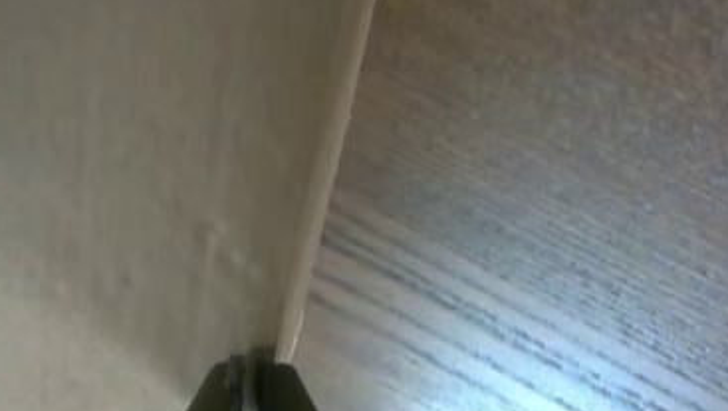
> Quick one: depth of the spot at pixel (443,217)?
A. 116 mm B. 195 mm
B
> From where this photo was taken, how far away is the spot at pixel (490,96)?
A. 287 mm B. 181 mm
B
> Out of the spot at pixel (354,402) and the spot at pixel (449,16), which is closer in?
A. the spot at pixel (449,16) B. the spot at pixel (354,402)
A
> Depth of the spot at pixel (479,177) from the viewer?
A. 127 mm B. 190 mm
B
